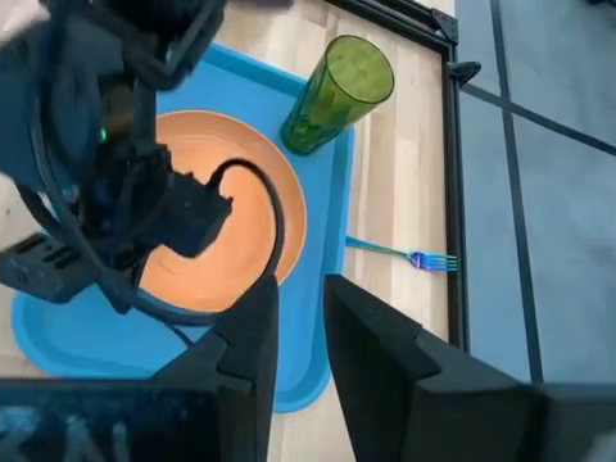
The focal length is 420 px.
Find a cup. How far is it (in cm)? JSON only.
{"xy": [349, 85], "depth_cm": 48.8}
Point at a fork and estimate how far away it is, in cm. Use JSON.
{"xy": [431, 262], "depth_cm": 61.6}
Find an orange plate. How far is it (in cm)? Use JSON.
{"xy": [200, 282], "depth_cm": 47.7}
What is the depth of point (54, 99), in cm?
19.0
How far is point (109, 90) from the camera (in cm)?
20.8
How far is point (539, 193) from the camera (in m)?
2.029
